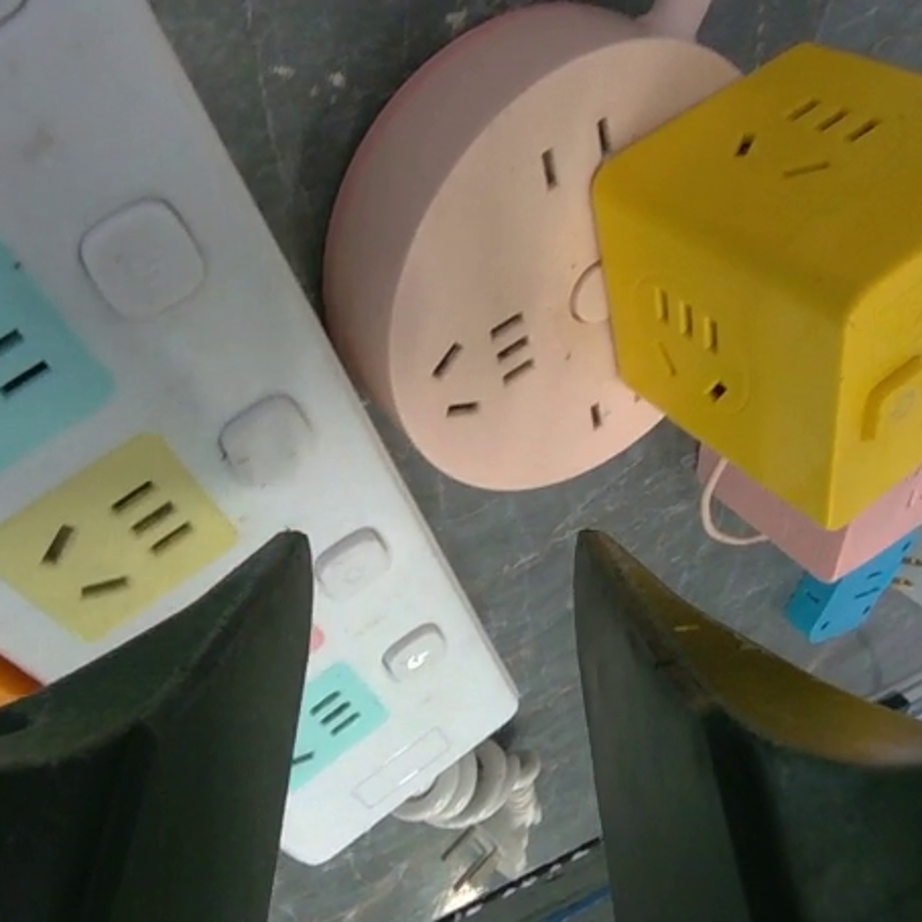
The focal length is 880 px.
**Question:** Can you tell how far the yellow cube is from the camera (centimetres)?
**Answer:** 13.2 cm.

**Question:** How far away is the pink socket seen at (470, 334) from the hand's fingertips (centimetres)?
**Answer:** 4.4 cm.

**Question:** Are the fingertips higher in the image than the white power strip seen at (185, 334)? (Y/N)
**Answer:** N.

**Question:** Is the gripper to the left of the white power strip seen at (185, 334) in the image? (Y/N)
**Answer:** N.

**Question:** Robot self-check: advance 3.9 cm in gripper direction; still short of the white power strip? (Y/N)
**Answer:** N.

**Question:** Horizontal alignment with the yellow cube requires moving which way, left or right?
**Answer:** Right.

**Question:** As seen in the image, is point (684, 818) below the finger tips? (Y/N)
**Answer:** Y.

